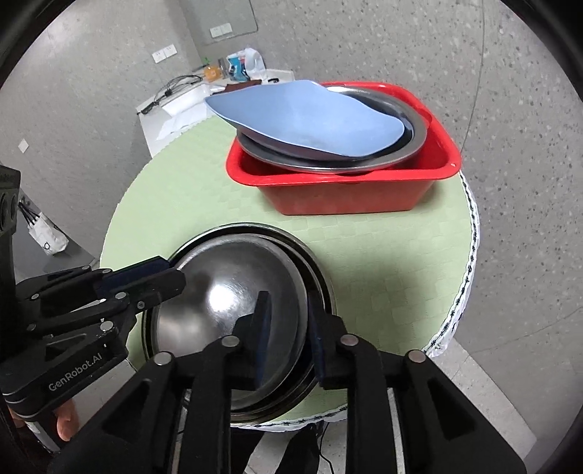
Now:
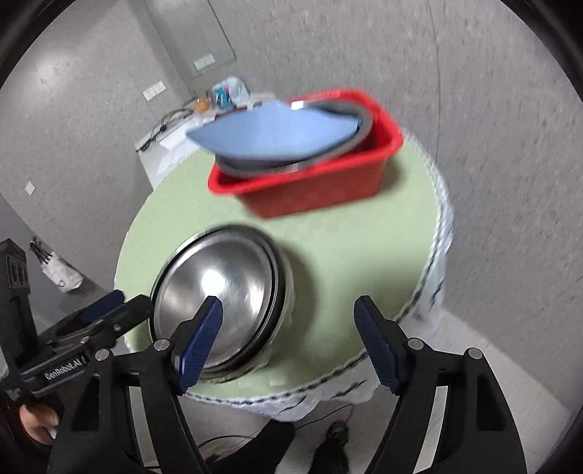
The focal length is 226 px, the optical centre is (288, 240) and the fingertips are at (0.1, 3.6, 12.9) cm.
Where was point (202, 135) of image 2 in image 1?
[222, 105]
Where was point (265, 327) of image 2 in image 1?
[300, 352]
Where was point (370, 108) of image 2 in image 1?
[421, 113]
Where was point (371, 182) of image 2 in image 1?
[413, 198]
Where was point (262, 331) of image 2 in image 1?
[298, 357]
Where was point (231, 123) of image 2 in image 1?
[260, 97]
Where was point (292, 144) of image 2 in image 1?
[333, 137]
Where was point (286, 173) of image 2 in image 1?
[324, 171]
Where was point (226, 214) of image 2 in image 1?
[237, 201]
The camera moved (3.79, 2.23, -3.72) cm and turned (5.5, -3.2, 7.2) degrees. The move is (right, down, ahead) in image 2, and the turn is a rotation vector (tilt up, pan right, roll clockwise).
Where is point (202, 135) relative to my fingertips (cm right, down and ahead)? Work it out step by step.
In image 1: (222, 105)
Lens distortion: too large to triangulate
Depth by eye ≈ 22.7 cm
Right of the camera ≈ -10.0 cm
Down from the camera ≈ -12.1 cm
Offset = (right, down, depth) - fingertips = (-10.0, -12.1, 22.7) - (0.1, 3.6, 12.9) = (-10.1, -15.7, 9.8) cm
Is that point where the fingertips would close? no
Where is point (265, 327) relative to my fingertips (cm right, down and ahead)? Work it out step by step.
In image 1: (300, 352)
Lens distortion: small
Corrected for the turn = (300, 352) rotated by (-5.5, 3.2, -7.2) degrees = (330, 378)
Shift in x = 330 - 265 = 65 px
Pixels from centre = 330 - 288 = 42 px
Depth = (focal length * move right - pixels from centre * move ahead) / shift = (226 * 3.79 - 42 * (-3.72)) / 65 = (856.54 - (-156.24)) / 65 = 1012.78 / 65 = 15.6 cm
Right of the camera ≈ -1.7 cm
Down from the camera ≈ 6.3 cm
Offset = (right, down, depth) - fingertips = (-1.7, 6.3, 15.6) - (0.1, 3.6, 12.9) = (-1.8, 2.7, 2.7) cm
Is that point where the fingertips would close? no
